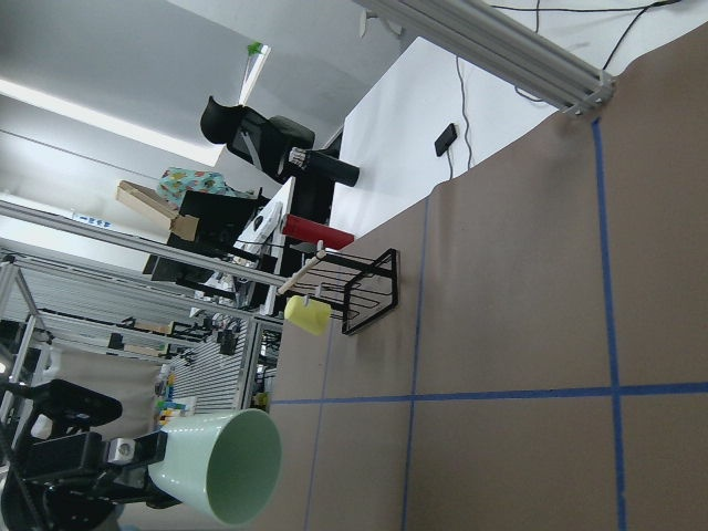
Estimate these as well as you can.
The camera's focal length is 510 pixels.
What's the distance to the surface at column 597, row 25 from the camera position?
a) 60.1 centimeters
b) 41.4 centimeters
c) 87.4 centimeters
c) 87.4 centimeters
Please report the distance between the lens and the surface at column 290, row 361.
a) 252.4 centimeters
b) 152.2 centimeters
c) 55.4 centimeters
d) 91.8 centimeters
b) 152.2 centimeters
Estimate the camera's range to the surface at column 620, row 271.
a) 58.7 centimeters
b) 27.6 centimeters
a) 58.7 centimeters
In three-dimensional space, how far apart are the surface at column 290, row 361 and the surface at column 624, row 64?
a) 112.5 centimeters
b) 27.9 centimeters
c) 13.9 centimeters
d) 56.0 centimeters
a) 112.5 centimeters
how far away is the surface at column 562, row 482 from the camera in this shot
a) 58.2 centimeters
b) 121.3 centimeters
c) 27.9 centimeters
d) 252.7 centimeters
a) 58.2 centimeters
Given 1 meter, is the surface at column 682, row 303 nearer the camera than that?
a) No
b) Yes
b) Yes
